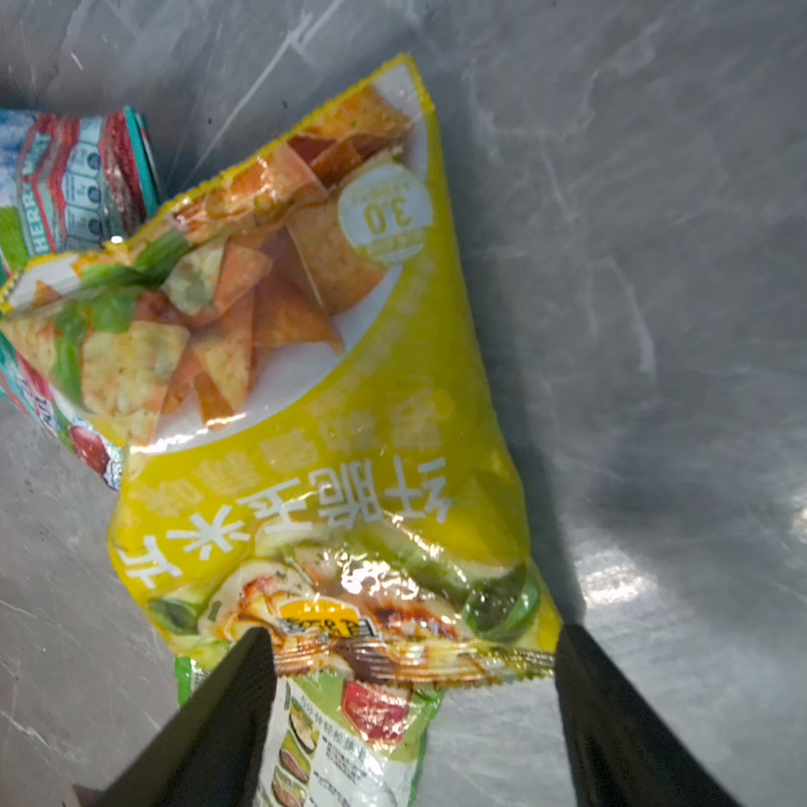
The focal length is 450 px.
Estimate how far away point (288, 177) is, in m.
0.10
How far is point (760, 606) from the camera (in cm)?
10.4
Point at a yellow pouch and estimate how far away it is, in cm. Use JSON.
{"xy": [255, 340], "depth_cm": 9.2}
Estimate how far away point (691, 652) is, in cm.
11.3
